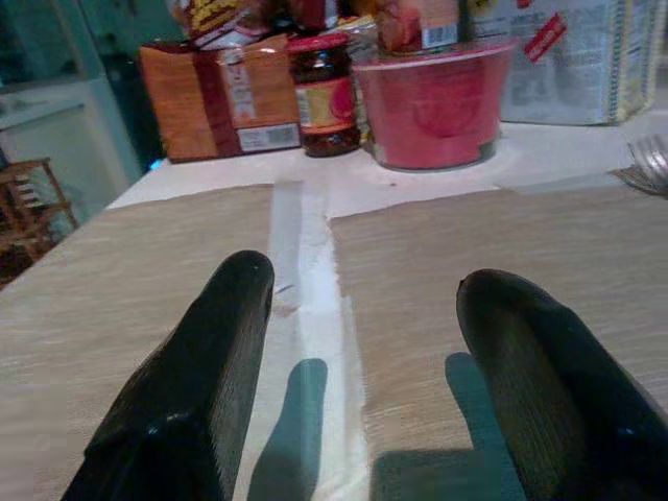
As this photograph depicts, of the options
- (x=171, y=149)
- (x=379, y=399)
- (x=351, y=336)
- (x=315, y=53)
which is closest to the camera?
(x=379, y=399)

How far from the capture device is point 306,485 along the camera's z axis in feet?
0.387

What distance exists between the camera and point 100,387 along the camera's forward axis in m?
0.166

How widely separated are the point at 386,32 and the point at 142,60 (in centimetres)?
25.7

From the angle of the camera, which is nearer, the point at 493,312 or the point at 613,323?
the point at 493,312

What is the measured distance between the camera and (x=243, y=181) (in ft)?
1.305

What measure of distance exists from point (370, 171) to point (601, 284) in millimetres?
221

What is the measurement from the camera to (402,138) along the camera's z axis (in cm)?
33.6

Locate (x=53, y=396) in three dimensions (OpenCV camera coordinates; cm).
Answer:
(-11.3, 5.9, 16.6)

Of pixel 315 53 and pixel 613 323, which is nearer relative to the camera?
pixel 613 323

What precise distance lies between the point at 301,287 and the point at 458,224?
0.332 feet

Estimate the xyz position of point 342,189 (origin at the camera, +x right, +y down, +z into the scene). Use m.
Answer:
(0.005, -0.047, 0.336)

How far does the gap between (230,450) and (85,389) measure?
127 mm

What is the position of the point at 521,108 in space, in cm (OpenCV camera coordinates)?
(18.4, -14.0, 41.8)

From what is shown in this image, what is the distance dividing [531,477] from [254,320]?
2.34 inches

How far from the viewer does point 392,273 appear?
0.687ft

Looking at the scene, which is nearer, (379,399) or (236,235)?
(379,399)

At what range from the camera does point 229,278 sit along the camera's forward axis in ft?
0.301

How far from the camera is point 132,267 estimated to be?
0.853ft

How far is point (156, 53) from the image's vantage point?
0.432 m

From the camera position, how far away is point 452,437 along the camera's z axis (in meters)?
0.124

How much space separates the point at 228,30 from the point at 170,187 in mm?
168

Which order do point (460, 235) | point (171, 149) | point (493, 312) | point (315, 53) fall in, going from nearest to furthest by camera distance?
point (493, 312), point (460, 235), point (315, 53), point (171, 149)
